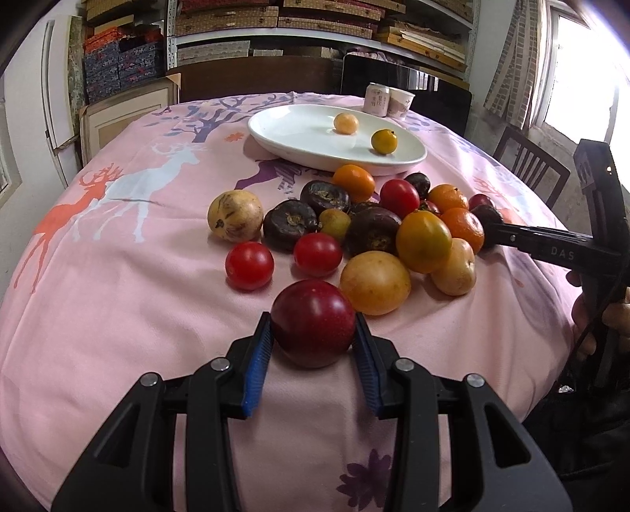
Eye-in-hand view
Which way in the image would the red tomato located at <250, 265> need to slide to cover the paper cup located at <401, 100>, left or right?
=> right
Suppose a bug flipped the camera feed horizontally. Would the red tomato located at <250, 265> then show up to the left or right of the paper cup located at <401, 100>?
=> right
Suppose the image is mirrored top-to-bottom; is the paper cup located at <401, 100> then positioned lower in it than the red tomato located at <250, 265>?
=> yes
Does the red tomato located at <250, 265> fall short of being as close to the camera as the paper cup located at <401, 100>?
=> no
